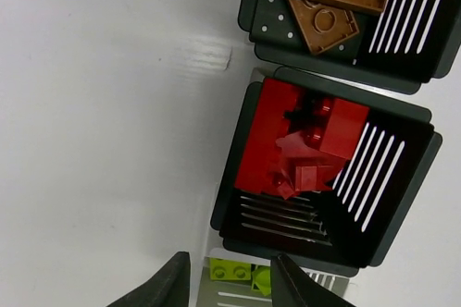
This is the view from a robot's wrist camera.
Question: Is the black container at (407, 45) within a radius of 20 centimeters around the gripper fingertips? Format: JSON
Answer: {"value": true}

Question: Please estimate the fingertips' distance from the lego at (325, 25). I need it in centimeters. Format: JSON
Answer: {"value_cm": 16.1}

